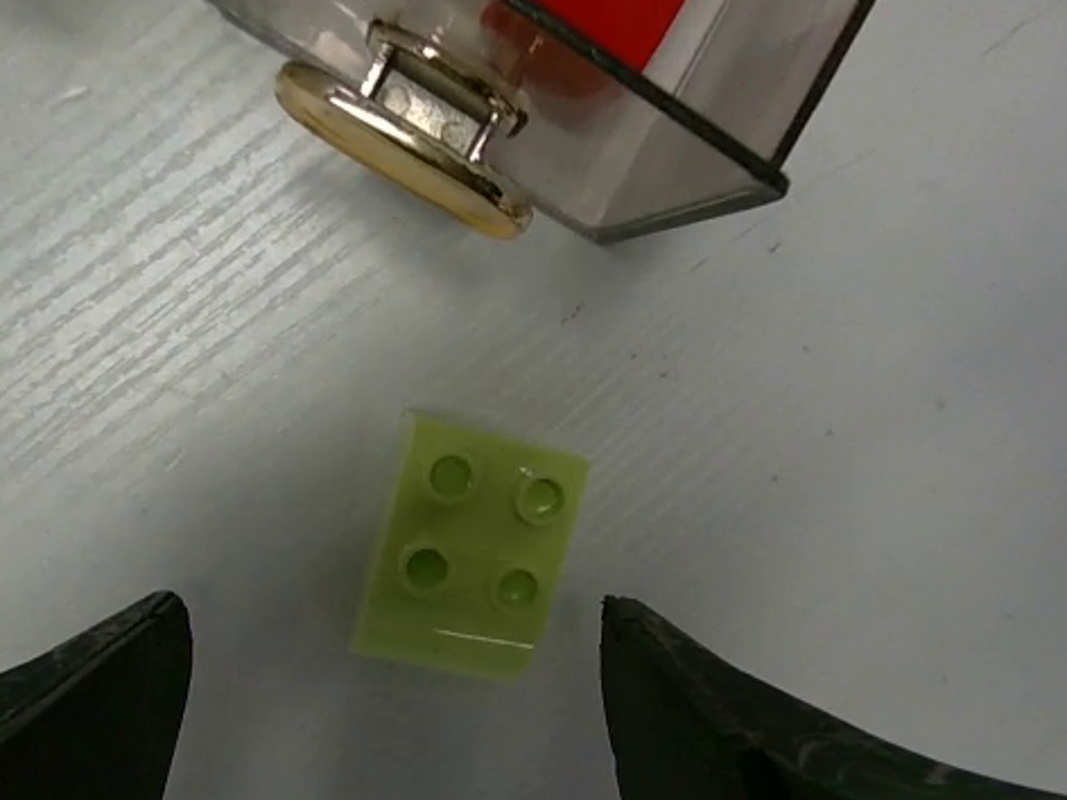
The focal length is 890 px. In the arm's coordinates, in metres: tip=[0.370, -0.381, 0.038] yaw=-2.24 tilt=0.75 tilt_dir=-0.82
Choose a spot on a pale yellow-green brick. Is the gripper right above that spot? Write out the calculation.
Pale yellow-green brick: at (475, 543)
Spot straight below the gripper: (389, 609)
Error right in the image ≈ 0.014 m
Error up in the image ≈ 0.011 m
Image right, in the arm's axes = (cos(yaw), sin(yaw)) = (cos(-2.24), sin(-2.24)) = (-0.620, -0.784)
Image up, in the arm's axes = (-sin(yaw), cos(yaw)) = (0.784, -0.620)
Move = error right · image right + error up · image up = 0.014 · (-0.620, -0.784) + 0.011 · (0.784, -0.620) = (0.000, -0.018) m
New position = tip + move = (0.370, -0.381) + (0.000, -0.018) = (0.370, -0.399) m
Length of the move = √(0.000² + (-0.018)²) = 0.018 m
Lined up (within 0.02 m)? 0.018 < 0.02, so yes
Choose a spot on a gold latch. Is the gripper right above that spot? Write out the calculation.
Gold latch: at (408, 132)
Spot straight below the gripper: (389, 609)
Error right in the image ≈ -0.001 m
Error up in the image ≈ 0.071 m
Image right, in the arm's axes = (cos(yaw), sin(yaw)) = (cos(-2.24), sin(-2.24)) = (-0.620, -0.784)
Image up, in the arm's axes = (-sin(yaw), cos(yaw)) = (0.784, -0.620)
Move = error right · image right + error up · image up = -0.001 · (-0.620, -0.784) + 0.071 · (0.784, -0.620) = (0.056, -0.043) m
New position = tip + move = (0.370, -0.381) + (0.056, -0.043) = (0.426, -0.424) m
Length of the move = √(0.056² + (-0.043)²) = 0.071 m
Lined up (within 0.02 m)? 0.071 ≥ 0.02, so no
